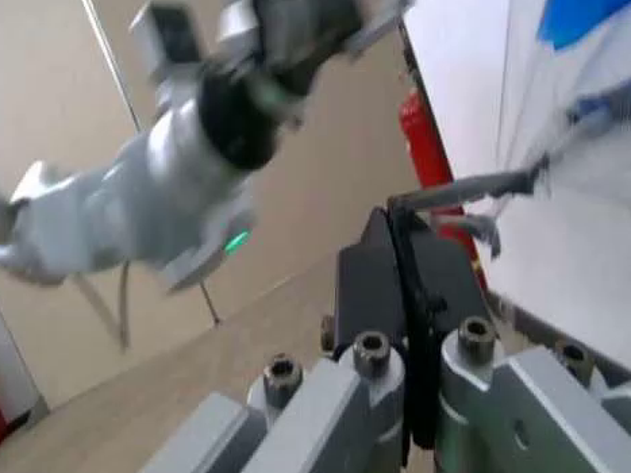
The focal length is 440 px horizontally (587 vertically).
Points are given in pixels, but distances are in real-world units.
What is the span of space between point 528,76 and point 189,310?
198.3 cm

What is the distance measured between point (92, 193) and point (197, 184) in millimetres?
121

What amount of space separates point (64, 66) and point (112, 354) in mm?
1142

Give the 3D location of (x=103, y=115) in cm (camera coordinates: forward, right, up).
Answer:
(207.3, -98.3, 42.3)

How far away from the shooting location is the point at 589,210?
55.3 cm

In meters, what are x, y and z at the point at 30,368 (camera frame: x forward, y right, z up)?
(2.568, -1.616, -0.561)

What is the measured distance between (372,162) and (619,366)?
153.0 cm

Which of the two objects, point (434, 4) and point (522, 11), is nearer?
point (522, 11)

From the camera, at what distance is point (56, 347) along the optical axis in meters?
2.480

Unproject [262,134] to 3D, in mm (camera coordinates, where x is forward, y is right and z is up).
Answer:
(303, -36, 53)

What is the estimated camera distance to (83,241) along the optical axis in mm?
395

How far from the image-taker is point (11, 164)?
7.162 feet

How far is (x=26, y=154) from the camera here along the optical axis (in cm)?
217.3

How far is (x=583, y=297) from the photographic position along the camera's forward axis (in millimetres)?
633

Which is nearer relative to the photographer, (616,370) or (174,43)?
(174,43)

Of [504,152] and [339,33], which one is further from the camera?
[504,152]

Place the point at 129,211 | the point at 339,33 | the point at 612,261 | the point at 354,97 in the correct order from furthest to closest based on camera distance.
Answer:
the point at 354,97
the point at 612,261
the point at 129,211
the point at 339,33

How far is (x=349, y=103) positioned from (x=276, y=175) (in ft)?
1.408

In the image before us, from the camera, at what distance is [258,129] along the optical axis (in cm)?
30.0

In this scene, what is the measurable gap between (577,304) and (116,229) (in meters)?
0.652

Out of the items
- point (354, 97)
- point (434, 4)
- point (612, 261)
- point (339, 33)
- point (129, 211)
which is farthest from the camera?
point (354, 97)

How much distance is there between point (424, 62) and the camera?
88.7cm

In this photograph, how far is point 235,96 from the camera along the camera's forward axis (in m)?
0.291
